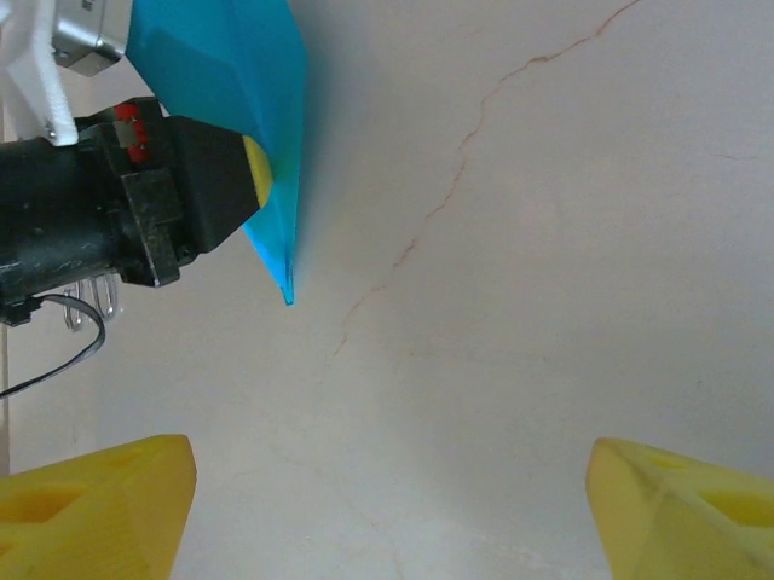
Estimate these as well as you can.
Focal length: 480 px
how far is the teal paper at [221, 63] off the gripper centerline, left or right? A rough figure will do.
Answer:
left: 81mm
How far ahead of your fingertips is the teal paper at [221, 63], counting only the way the gripper faces? A rough figure will do.
Answer:
roughly 180mm
